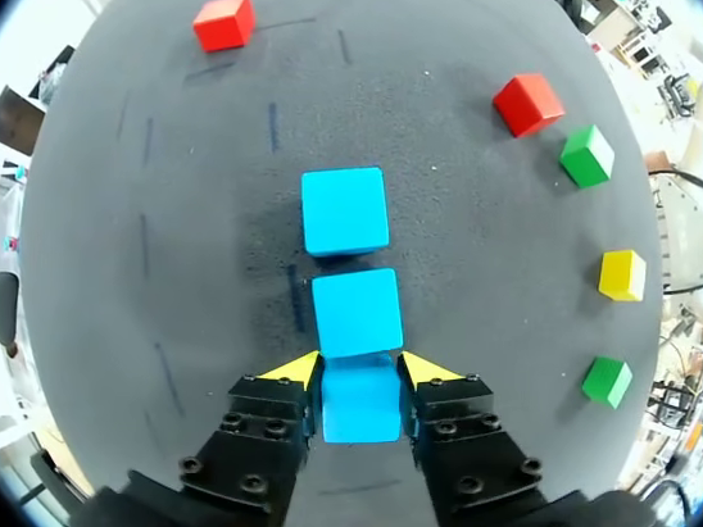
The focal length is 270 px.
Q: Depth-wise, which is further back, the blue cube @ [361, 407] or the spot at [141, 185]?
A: The spot at [141, 185]
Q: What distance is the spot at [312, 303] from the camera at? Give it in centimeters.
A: Approximately 12.2 cm
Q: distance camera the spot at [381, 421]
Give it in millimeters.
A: Approximately 87 mm
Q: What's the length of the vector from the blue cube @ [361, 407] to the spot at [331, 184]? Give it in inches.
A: Approximately 3.2 in
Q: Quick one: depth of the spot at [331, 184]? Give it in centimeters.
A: Approximately 9.5 cm
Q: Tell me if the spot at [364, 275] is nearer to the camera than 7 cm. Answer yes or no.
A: No
